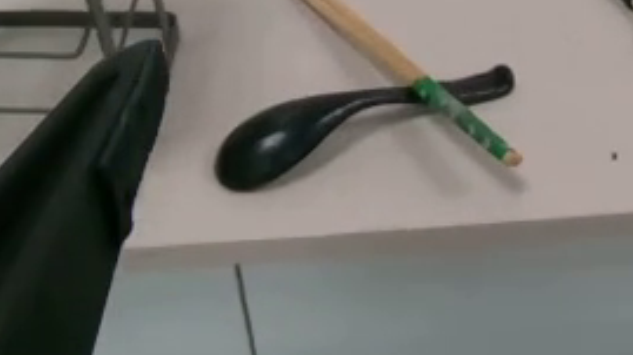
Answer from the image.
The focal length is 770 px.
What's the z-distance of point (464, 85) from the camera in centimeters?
40.6 centimetres.
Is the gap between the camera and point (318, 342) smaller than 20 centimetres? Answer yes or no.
No.
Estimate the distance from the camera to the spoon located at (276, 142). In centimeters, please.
36.6 centimetres.
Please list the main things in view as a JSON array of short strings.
["black spoon", "wooden stick with a green band", "grey wire rack", "pale countertop", "dark gripper finger"]
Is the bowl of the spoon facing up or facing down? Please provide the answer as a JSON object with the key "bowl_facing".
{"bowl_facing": "down"}
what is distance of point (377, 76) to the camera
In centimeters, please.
42.5 centimetres.
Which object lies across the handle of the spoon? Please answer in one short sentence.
A wooden stick with a green band near its end lies across the handle of the spoon.
